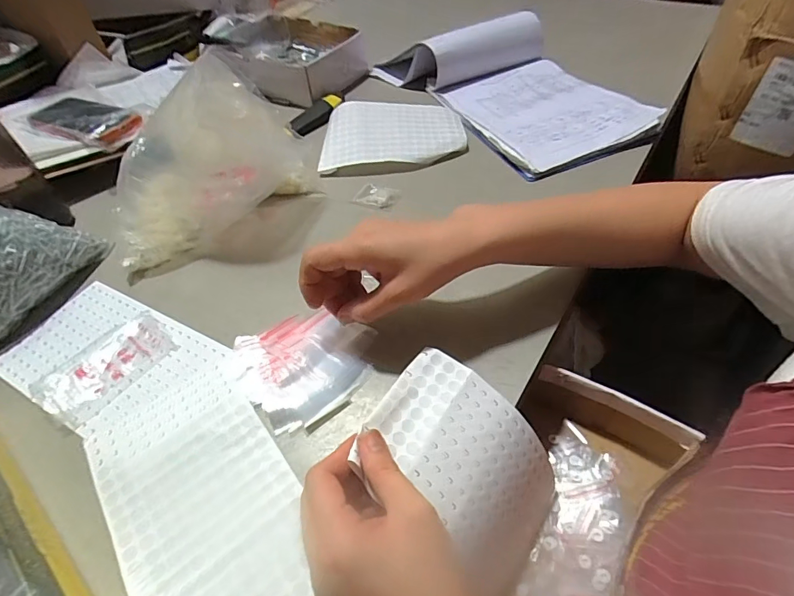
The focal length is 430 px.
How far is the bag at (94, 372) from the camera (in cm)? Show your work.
Opposite edges: (44, 410), (164, 327)
Physical span ≈ 13.8 cm
Span in the image = sqrt((164 - 44)^2 + (410 - 327)^2) = 146 px
Depth = focal length * physical span / span in the image = 430 * 13.8 / 146 = 40.6 cm
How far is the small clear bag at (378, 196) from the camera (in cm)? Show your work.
Opposite edges: (357, 192), (396, 201)
Physical span ≈ 5.0 cm
Span in the image = sqrt((396 - 357)^2 + (201 - 192)^2) = 40 px
Depth = focal length * physical span / span in the image = 430 * 5.0 / 40 = 53.8 cm
